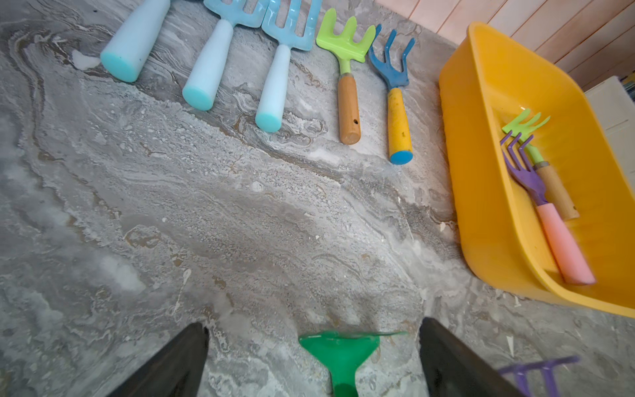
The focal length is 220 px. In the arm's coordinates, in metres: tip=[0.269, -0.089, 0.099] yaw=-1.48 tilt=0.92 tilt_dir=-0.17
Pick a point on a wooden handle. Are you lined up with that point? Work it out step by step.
Wooden handle: at (347, 87)
Going straight down, the gripper lands at: (276, 317)
Offset right in the picture ≈ 0.066 m
Offset up in the picture ≈ 0.225 m
Picture right, in the arm's axes = (cos(yaw), sin(yaw)) = (cos(-1.48), sin(-1.48)) = (0.091, -0.996)
Picture up, in the arm's axes = (-sin(yaw), cos(yaw)) = (0.996, 0.091)
Move = offset right × picture right + offset up × picture up = 0.066 × (0.091, -0.996) + 0.225 × (0.996, 0.091) = (0.230, -0.045) m
New position = tip + move = (0.269, -0.089) + (0.230, -0.045) = (0.499, -0.134) m
Length of the move = √(0.230² + (-0.045)²) = 0.234 m
Lined up (within 0.02 m)? 0.234 ≥ 0.02, so no
